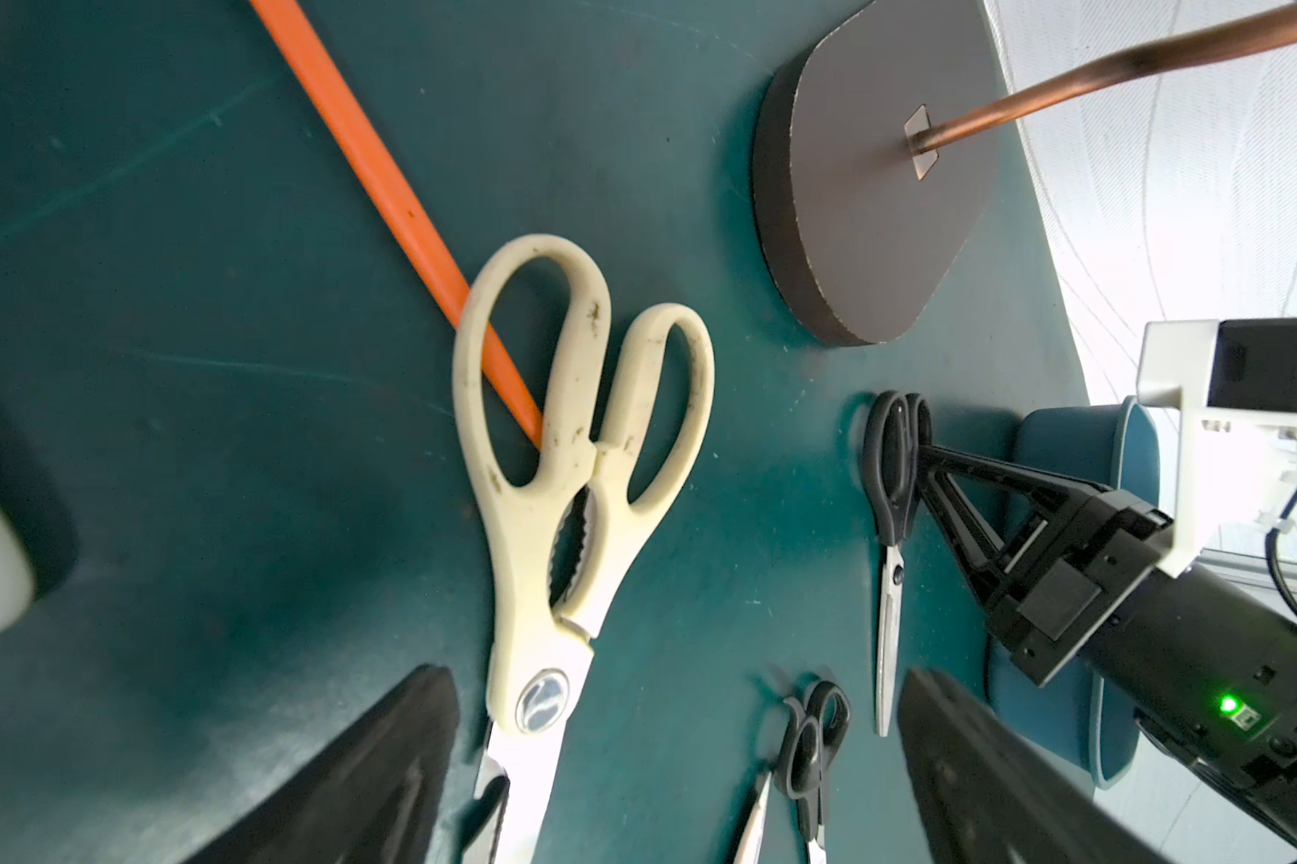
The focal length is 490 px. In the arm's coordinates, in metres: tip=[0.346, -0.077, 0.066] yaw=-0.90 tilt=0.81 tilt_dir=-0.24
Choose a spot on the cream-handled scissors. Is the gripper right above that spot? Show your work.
Cream-handled scissors: at (539, 662)
Going straight down, the gripper lands at: (570, 622)
Offset right in the image ≈ -0.009 m
Offset up in the image ≈ -0.007 m
Image right, in the arm's axes = (cos(yaw), sin(yaw)) = (cos(-0.90), sin(-0.90)) = (0.622, -0.783)
Image up, in the arm's axes = (-sin(yaw), cos(yaw)) = (0.783, 0.622)
Move = offset right × image right + offset up × image up = -0.009 × (0.622, -0.783) + (-0.007) × (0.783, 0.622) = (-0.011, 0.003) m
New position = tip + move = (0.346, -0.077) + (-0.011, 0.003) = (0.335, -0.074) m
Length of the move = √((-0.011)² + 0.003²) = 0.011 m
Lined up (within 0.02 m)? 0.011 < 0.02, so yes
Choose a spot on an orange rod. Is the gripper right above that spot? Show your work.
Orange rod: at (312, 64)
Going straight down, the gripper lands at: (570, 622)
Offset right in the image ≈ -0.053 m
Offset up in the image ≈ 0.118 m
Image right, in the arm's axes = (cos(yaw), sin(yaw)) = (cos(-0.90), sin(-0.90)) = (0.622, -0.783)
Image up, in the arm's axes = (-sin(yaw), cos(yaw)) = (0.783, 0.622)
Move = offset right × image right + offset up × image up = -0.053 × (0.622, -0.783) + 0.118 × (0.783, 0.622) = (0.059, 0.115) m
New position = tip + move = (0.346, -0.077) + (0.059, 0.115) = (0.405, 0.038) m
Length of the move = √(0.059² + 0.115²) = 0.129 m
Lined up (within 0.02 m)? 0.129 ≥ 0.02, so no
